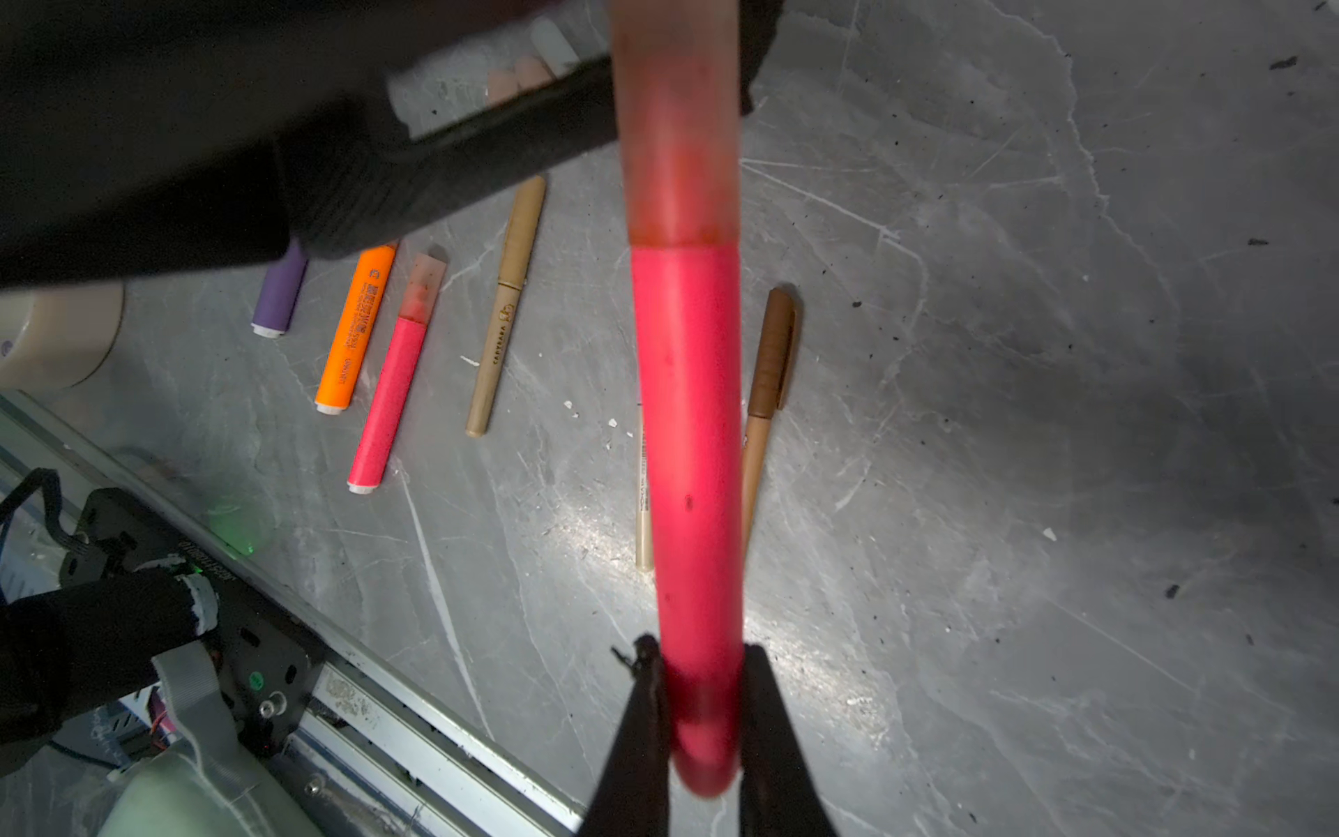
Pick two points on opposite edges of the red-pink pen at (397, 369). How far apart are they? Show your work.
Actual span ≈ 13.1 cm
Edges: (360, 493), (432, 258)
Span in the image = √((432 - 360)² + (493 - 258)²) = 246 px
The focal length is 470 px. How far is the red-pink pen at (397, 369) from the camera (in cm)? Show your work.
Distance = focal length × actual span / span in the image = 470 × 13.1 / 246 = 25.0 cm
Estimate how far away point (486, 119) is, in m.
0.070
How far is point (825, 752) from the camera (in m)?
0.228
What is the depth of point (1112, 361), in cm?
20.8
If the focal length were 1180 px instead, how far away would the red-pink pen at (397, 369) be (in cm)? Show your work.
Distance = focal length × actual span / span in the image = 1180 × 13.1 / 246 = 62.8 cm
